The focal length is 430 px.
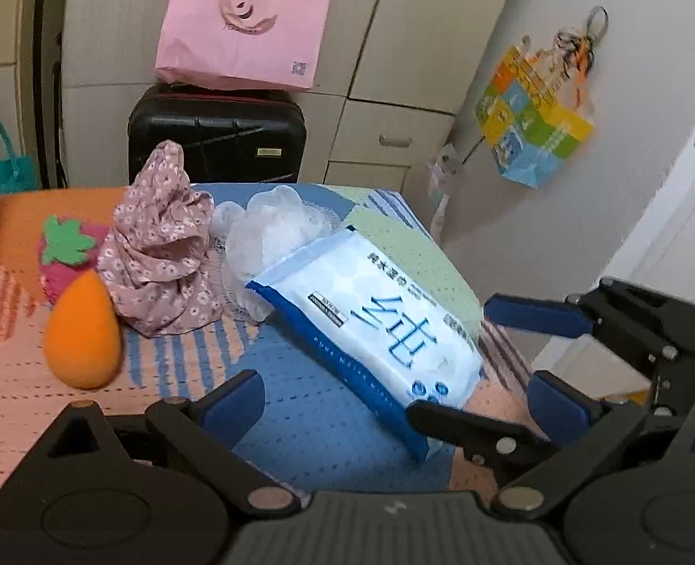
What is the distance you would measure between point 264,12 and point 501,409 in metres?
0.786

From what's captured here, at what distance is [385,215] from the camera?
0.363 m

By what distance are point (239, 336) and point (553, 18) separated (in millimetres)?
1006

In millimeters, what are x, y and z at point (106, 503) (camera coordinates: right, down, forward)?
(-38, 34, 52)

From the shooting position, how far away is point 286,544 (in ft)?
0.165

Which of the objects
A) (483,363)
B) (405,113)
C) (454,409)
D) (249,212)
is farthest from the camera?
(405,113)

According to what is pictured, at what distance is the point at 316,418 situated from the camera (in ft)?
0.676

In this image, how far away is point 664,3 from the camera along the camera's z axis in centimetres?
49.8

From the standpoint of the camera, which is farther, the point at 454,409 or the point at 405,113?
the point at 405,113

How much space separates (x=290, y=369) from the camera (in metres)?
0.224

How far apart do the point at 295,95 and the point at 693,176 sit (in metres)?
0.882

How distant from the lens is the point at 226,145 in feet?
2.460

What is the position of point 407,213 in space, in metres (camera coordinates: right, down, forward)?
(0.054, -0.062, 0.380)

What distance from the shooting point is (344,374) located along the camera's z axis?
21.4cm

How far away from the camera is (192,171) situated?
0.763m

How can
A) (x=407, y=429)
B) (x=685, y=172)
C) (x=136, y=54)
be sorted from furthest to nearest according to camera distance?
(x=136, y=54) > (x=685, y=172) > (x=407, y=429)

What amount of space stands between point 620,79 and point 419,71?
529 mm

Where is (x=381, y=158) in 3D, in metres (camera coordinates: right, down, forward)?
(0.094, -0.353, 1.181)

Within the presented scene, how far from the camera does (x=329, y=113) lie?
102.2cm

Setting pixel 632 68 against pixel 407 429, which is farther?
pixel 632 68

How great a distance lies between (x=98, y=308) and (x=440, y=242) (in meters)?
1.170

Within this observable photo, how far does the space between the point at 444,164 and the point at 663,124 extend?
26.53 inches

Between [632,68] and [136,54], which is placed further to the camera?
[136,54]
